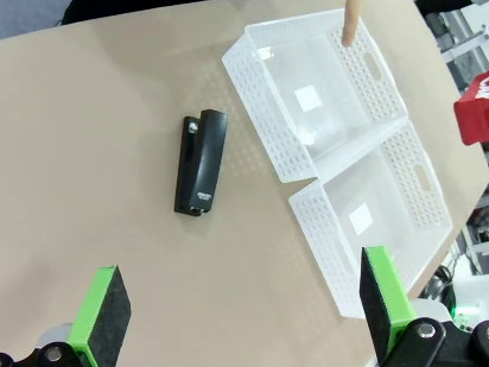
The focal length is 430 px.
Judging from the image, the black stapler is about one hundred eighteen millimetres long.
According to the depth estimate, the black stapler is four hundred seventy-one millimetres from the camera.
